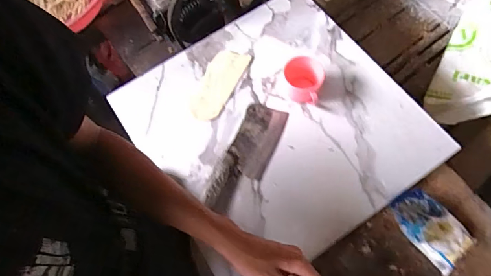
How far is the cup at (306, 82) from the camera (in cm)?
73.0
